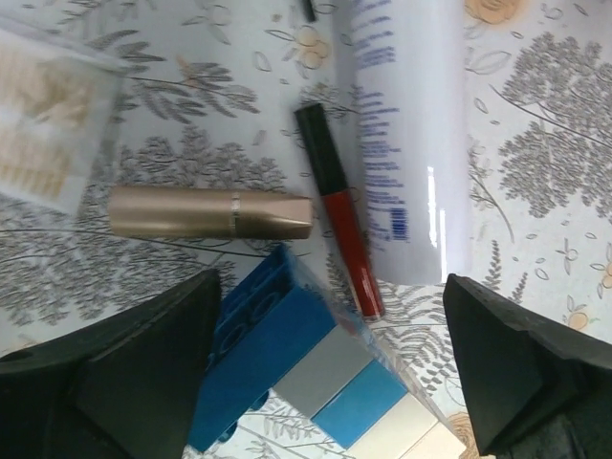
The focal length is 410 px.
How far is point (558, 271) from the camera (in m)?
0.229
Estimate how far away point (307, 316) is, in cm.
13.3
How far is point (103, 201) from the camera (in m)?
0.172
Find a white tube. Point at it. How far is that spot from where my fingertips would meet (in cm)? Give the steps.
Where the fingertips would meet: at (334, 285), depth ≈ 14.9 cm
White tube: at (407, 31), depth ≈ 14.5 cm
Ahead = object depth - fingertip depth = 14.5 - 14.9 = -0.4 cm
Right of the fingertips ≈ 2.6 cm
Down from the fingertips ≈ -9.1 cm
Distance = √(ahead² + right² + down²) = √((-0.4)² + 2.6² + (-9.1)²) = 9.5 cm
